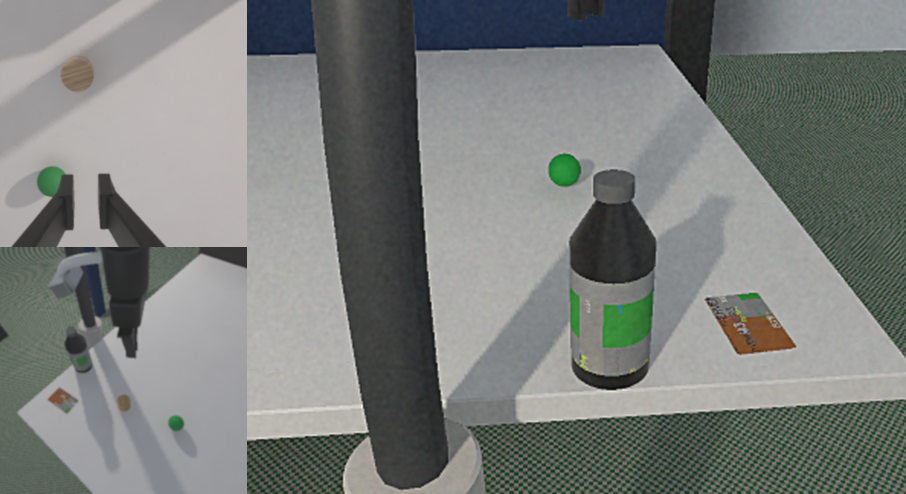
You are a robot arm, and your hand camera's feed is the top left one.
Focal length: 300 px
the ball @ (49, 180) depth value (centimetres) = 38.7
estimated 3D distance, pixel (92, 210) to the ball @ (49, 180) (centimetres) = 10.3
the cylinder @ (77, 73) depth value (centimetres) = 34.8
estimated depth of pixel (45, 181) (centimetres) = 38.8
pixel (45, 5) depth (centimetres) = 35.0
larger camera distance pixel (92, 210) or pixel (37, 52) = pixel (92, 210)
